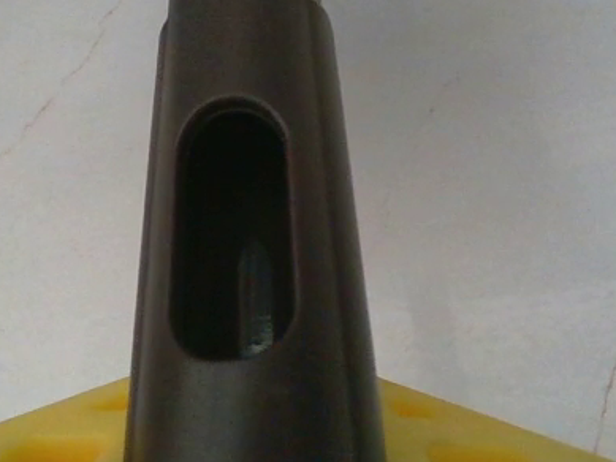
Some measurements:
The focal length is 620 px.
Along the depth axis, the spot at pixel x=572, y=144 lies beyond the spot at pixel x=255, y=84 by one hundred forty-six millimetres.
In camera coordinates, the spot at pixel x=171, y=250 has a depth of fifty-eight millimetres.
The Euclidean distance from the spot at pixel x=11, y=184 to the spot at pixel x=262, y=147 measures two hundred forty-four millimetres.
